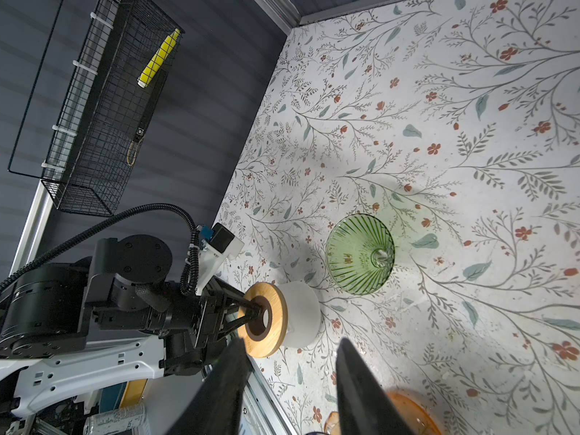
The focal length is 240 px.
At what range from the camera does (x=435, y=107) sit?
35.5cm

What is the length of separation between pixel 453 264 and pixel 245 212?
47.1 centimetres

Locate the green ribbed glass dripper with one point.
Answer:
(361, 253)

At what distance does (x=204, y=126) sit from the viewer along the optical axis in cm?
66.5

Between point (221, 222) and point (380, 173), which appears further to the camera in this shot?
point (221, 222)

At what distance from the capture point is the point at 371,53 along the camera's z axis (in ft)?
1.502

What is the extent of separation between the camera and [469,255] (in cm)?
29.3

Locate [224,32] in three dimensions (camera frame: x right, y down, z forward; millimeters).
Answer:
(-167, -444, 612)

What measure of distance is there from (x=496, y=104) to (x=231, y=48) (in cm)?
60.3

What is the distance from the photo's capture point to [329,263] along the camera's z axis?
338 millimetres

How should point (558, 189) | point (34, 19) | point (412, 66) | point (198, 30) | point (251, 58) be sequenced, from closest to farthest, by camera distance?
point (558, 189) → point (412, 66) → point (34, 19) → point (198, 30) → point (251, 58)

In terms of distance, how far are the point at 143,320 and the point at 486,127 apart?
18.84 inches

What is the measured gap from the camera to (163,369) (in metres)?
0.448

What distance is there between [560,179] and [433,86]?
0.197 metres

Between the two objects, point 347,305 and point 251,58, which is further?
point 251,58

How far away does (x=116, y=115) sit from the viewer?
0.529 metres

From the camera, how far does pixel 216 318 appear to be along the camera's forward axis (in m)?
0.333

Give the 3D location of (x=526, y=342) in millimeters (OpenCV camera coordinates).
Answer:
(239, 117, 247)
